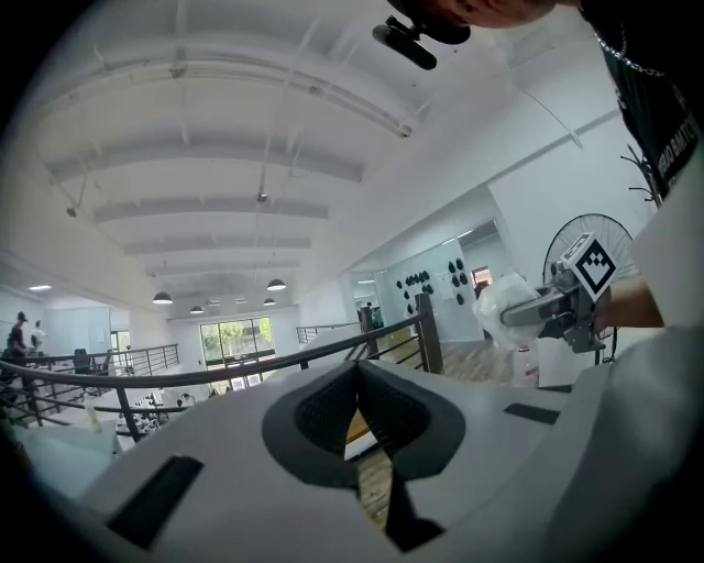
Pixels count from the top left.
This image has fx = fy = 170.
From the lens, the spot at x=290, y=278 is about 687 cm away.
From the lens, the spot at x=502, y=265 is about 465 cm away.
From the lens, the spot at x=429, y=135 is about 171 cm away.
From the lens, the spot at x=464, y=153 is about 141 cm away.
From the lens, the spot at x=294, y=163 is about 207 cm away.
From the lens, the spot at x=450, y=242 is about 346 cm away.
